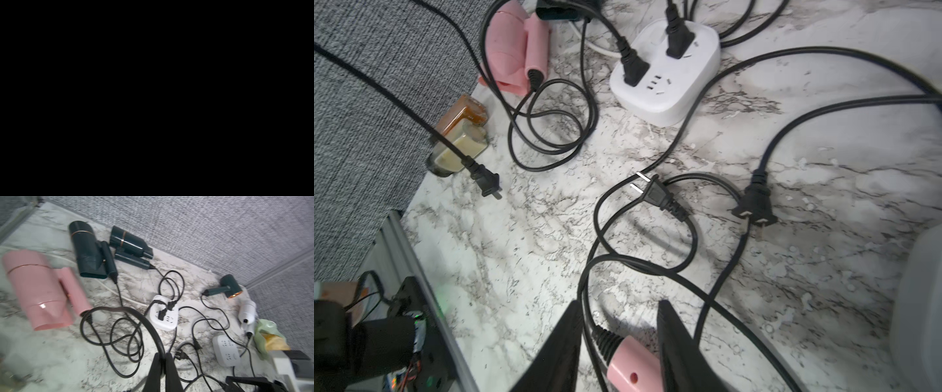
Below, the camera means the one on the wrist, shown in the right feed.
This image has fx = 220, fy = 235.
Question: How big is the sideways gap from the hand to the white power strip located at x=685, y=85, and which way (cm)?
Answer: Right: 6.0 centimeters.

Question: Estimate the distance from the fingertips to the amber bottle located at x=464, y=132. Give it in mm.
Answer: Approximately 393 millimeters.

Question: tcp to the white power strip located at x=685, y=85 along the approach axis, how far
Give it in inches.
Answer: Approximately 6.6 inches.

